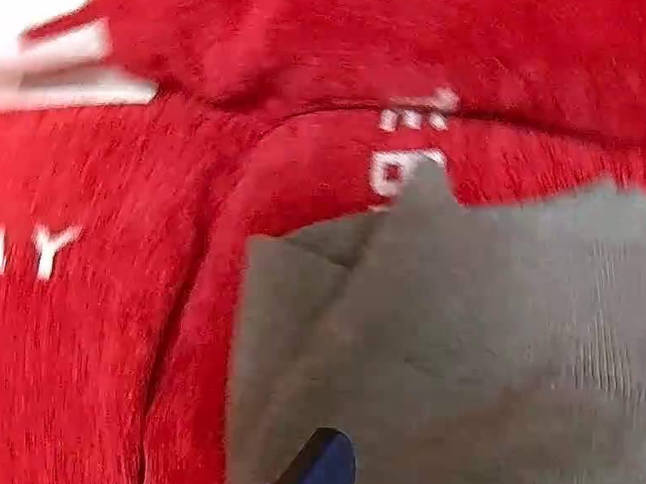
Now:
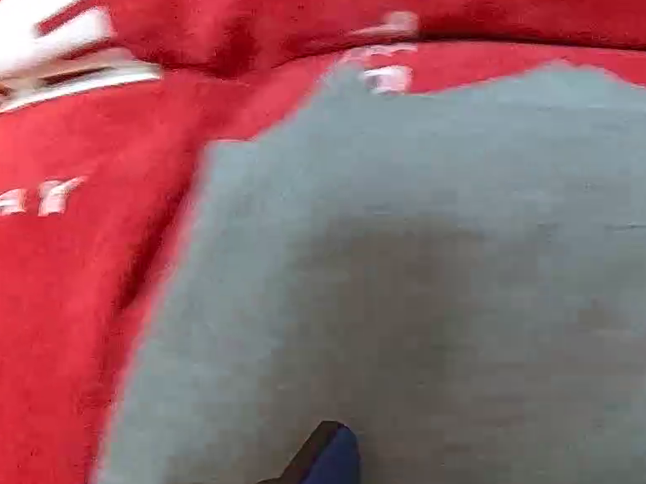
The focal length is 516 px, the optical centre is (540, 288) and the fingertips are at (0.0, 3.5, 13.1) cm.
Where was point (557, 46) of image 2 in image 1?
[598, 144]
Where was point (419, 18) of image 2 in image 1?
[466, 101]
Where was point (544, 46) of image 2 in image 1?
[585, 142]
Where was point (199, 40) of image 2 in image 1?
[214, 80]
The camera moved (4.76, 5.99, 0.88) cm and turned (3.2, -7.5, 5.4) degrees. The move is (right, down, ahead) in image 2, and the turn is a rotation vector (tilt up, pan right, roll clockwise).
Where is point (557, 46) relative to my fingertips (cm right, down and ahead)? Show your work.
In image 1: (598, 144)
Lens distortion: too large to triangulate
Depth by eye ~ 23.3 cm
Right of the camera ~ 0.8 cm
Down from the camera ~ -11.9 cm
Offset = (right, down, depth) - fingertips = (0.8, -11.9, 23.3) - (0.0, 3.5, 13.1) = (0.8, -15.4, 10.2) cm
Would the fingertips close on that exact spot? no
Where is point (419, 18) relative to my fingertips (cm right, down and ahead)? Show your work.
In image 1: (466, 101)
Lens distortion: too large to triangulate
Depth by eye ~ 21.8 cm
Right of the camera ~ -5.8 cm
Down from the camera ~ -12.9 cm
Offset = (right, down, depth) - fingertips = (-5.8, -12.9, 21.8) - (0.0, 3.5, 13.1) = (-5.8, -16.4, 8.7) cm
Would the fingertips close on that exact spot? no
